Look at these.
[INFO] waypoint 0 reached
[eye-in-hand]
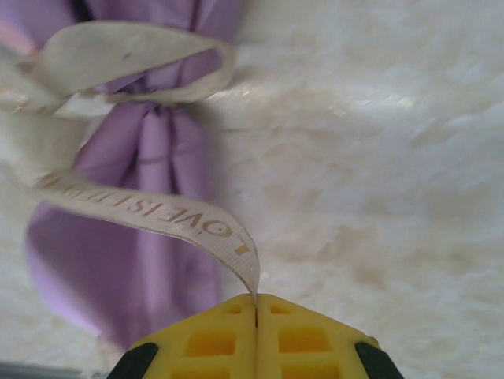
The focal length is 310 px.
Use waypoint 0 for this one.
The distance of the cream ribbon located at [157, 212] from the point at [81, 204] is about 33 mm.
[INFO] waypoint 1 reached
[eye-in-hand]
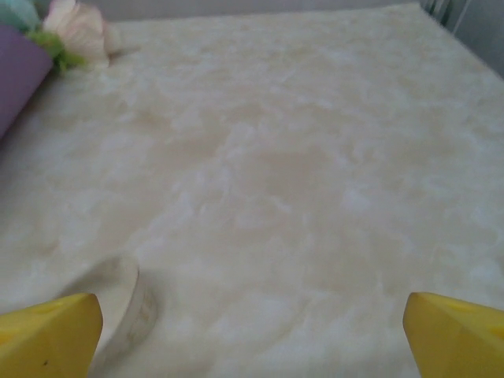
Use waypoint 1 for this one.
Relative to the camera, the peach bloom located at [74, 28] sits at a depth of 306 mm.
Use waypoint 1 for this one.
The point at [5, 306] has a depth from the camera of 164 mm.
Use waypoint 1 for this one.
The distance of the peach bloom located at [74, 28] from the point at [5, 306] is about 270 mm.
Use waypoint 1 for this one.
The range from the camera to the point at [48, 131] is 260 mm.
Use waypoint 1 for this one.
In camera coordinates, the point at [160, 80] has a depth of 309 mm.
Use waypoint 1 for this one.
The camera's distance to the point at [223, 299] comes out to 165 mm.
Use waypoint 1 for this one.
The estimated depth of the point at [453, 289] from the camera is 166 mm.
